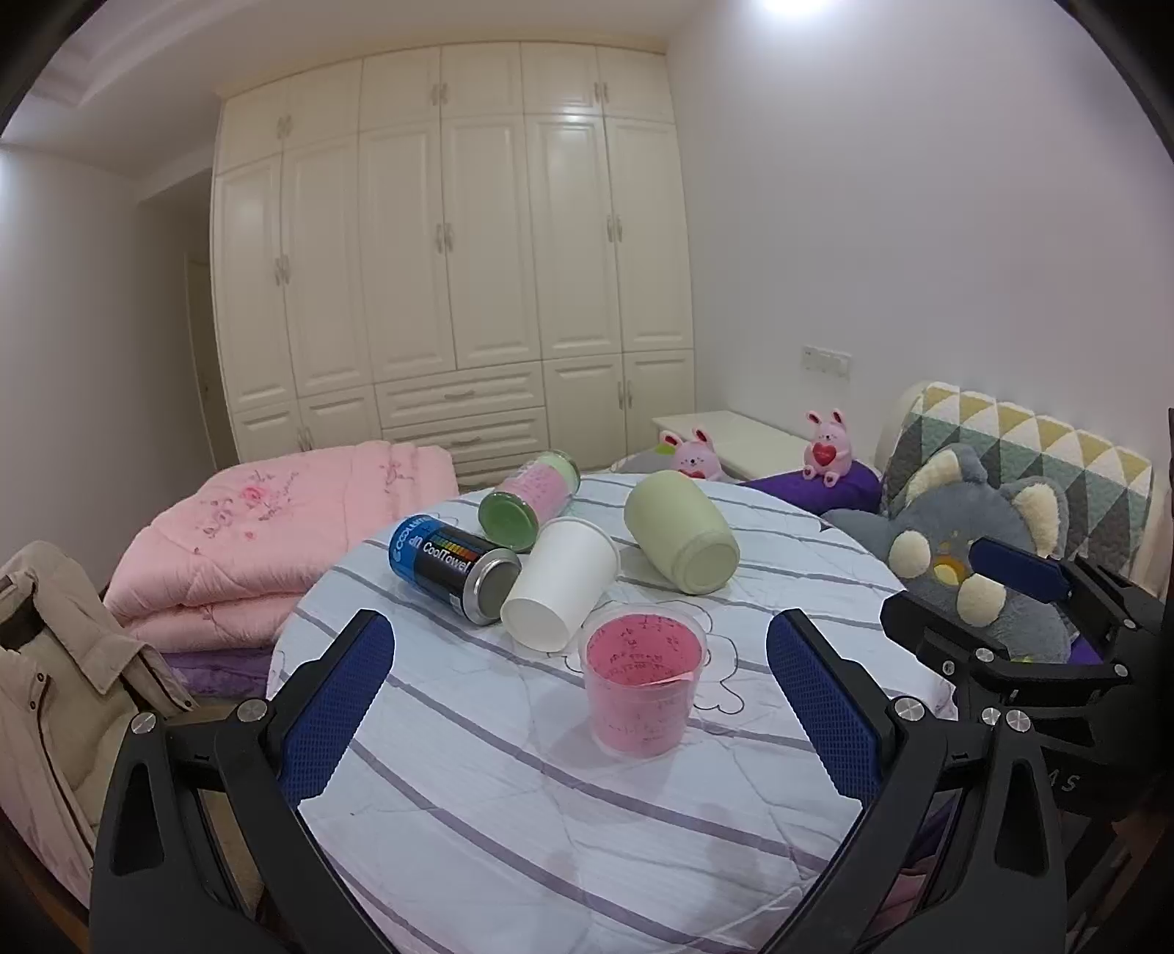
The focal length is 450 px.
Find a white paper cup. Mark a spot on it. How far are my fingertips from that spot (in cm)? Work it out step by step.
Where the fingertips would meet: pixel (576, 601), depth ≈ 13.1 cm
White paper cup: pixel (562, 591), depth ≈ 29.5 cm
Ahead = object depth − fingertip depth = 29.5 − 13.1 = 16.4 cm
Right of the fingertips ≈ -1.0 cm
Down from the fingertips ≈ 3.7 cm
Straight-line distance = √(ahead² + right² + down²) = √(16.4² + (-1.0)² + 3.7²) = 16.8 cm
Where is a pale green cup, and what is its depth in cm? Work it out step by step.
Location: (683, 540)
Edges: (647, 557), (718, 508)
Size in pixels = √((718 − 647)² + (557 − 508)²) = 86 px
Actual size ≈ 7.1 cm
Depth = focal length × actual size / size in pixels = 450 × 7.1 / 86 = 37.2 cm
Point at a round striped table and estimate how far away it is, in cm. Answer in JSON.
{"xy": [456, 793], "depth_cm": 19.0}
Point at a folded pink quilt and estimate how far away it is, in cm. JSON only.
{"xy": [279, 536], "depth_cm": 82.8}
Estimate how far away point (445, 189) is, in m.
1.645
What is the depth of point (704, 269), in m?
1.915
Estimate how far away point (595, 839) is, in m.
0.164
